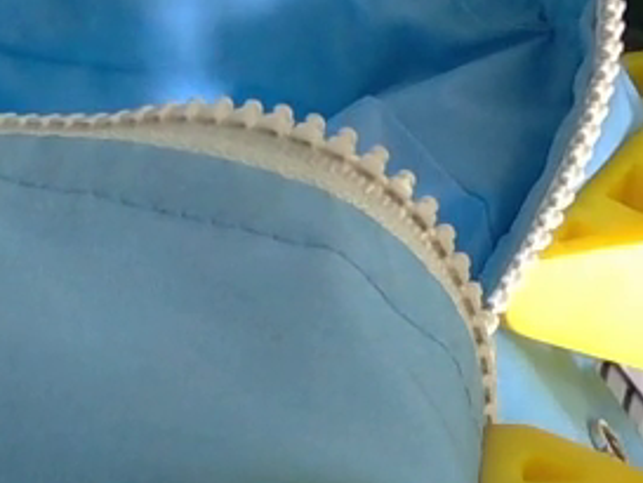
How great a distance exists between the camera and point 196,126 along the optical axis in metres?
0.08

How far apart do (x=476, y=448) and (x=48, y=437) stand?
0.115 feet

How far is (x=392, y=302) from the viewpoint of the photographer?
0.08m

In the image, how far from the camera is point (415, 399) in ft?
0.25

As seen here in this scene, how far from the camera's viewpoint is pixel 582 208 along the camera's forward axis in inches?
5.99

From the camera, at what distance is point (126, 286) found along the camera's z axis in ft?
0.26

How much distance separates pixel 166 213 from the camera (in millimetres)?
81

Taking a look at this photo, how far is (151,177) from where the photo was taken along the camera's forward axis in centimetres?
8.2

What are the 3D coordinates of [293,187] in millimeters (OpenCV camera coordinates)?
(-2, -5, 78)

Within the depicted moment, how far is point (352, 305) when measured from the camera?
7.6 centimetres

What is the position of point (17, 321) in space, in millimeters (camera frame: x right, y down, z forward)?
(-24, 6, 81)

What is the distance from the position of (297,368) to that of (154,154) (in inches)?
0.89

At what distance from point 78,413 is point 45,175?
0.02m

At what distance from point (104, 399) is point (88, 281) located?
10 millimetres

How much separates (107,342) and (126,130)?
19 mm

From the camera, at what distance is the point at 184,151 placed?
81 mm

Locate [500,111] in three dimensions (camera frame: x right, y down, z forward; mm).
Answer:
(26, -19, 133)
